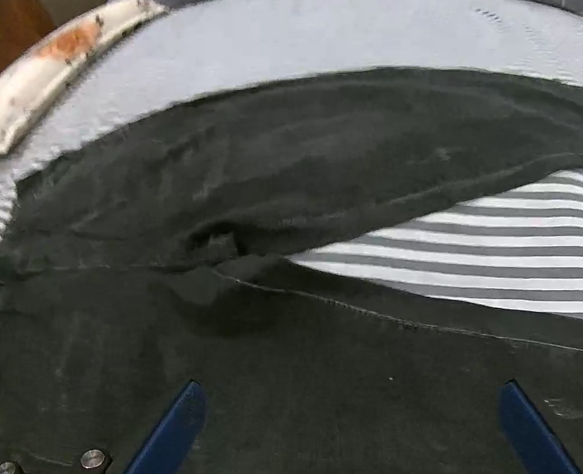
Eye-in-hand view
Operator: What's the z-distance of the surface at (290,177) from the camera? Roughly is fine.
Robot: 12 inches
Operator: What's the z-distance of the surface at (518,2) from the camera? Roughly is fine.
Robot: 25 inches
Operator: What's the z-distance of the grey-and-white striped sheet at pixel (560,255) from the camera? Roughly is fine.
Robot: 8 inches
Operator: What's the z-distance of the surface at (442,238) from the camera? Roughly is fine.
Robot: 9 inches
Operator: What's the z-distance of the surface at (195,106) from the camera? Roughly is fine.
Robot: 16 inches
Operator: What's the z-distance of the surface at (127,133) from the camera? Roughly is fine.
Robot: 16 inches
